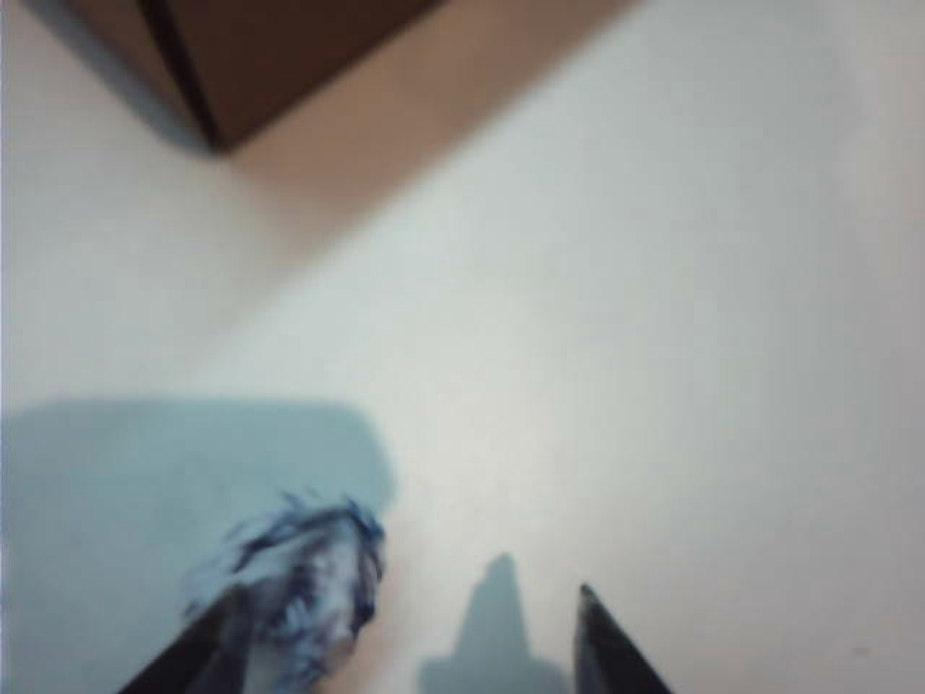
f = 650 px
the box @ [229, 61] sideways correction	left 1.5 inches
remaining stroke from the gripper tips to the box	2.8 inches
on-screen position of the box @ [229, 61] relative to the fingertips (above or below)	above
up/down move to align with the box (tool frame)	up 2.6 inches
